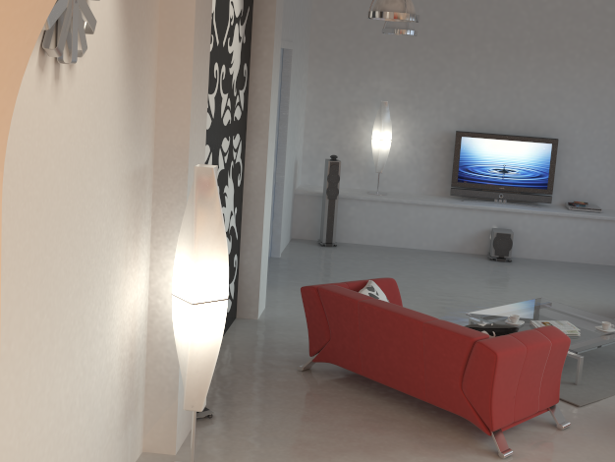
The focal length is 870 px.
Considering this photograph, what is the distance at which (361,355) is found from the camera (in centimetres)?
627

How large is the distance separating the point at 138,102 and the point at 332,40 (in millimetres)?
7449

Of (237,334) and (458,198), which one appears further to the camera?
(458,198)

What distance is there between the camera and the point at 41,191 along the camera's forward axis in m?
3.50

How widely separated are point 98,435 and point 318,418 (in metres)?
1.85

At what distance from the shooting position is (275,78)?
780 centimetres

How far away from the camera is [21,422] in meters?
3.53

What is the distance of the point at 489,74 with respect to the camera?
1153 cm

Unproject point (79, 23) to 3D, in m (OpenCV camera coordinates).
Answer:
(-0.92, -0.84, 3.55)

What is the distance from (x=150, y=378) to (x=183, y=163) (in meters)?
1.30

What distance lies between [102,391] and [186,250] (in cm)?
84

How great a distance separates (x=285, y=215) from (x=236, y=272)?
9.96 feet

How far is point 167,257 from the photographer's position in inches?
200

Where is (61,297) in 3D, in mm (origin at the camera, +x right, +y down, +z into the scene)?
(-1051, 282, 3815)

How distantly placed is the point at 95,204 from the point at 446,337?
2.52 meters

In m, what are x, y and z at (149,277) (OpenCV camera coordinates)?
(-0.91, 0.27, 5.12)

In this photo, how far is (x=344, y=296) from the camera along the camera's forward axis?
6.24m

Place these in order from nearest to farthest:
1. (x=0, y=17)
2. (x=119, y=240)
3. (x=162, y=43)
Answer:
(x=0, y=17) → (x=119, y=240) → (x=162, y=43)

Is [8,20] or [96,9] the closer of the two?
[8,20]

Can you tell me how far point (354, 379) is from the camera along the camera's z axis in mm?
6676

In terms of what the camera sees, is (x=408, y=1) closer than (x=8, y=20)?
No

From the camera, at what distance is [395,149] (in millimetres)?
11871

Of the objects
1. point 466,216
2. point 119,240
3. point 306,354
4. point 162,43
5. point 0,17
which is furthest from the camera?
point 466,216
